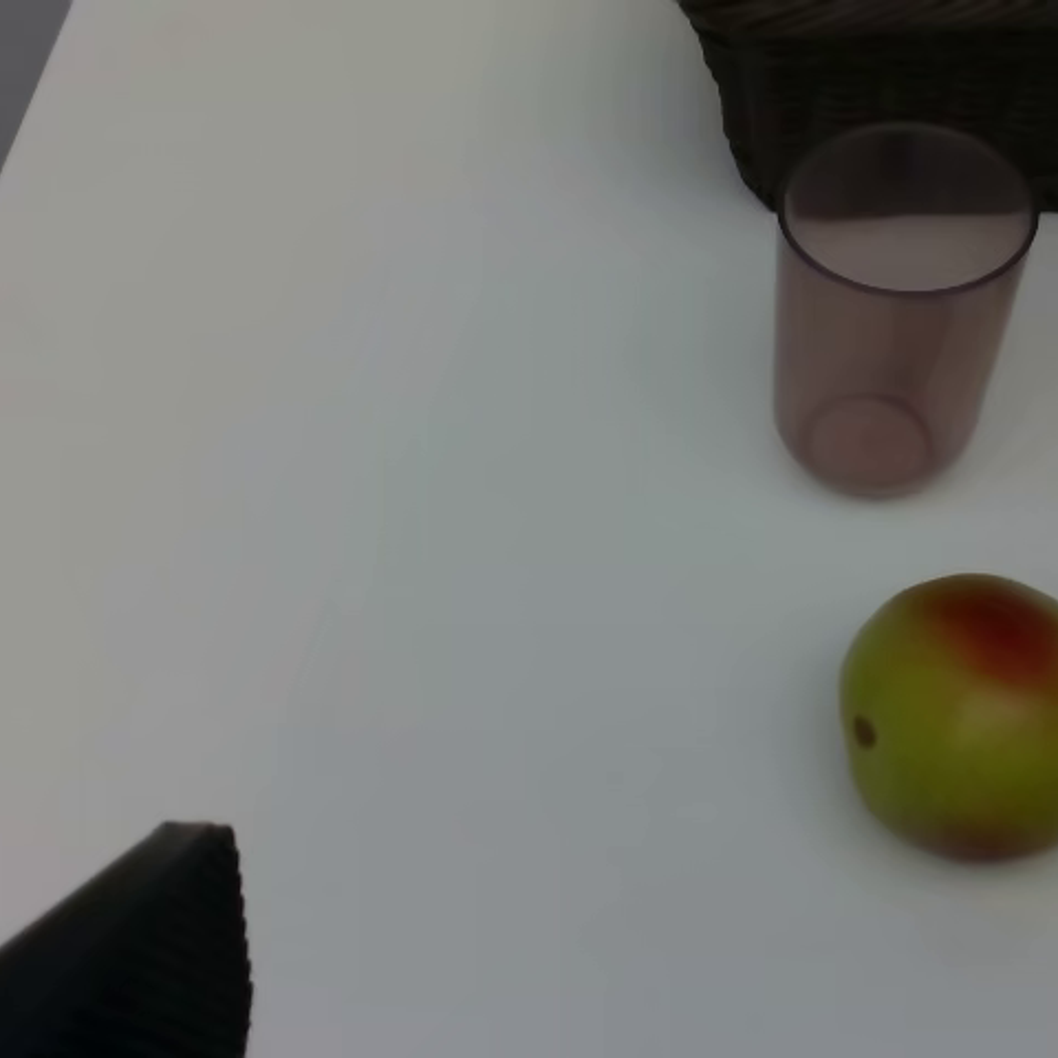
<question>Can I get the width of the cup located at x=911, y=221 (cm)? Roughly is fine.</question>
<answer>Roughly 7 centimeters.</answer>
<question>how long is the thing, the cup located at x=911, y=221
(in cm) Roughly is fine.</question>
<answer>11 centimeters, roughly.</answer>
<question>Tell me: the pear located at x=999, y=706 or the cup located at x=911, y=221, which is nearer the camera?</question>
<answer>The pear is closer.</answer>
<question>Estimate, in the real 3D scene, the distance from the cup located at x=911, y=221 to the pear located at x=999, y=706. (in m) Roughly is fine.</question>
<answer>Best guess: 0.15 meters.</answer>
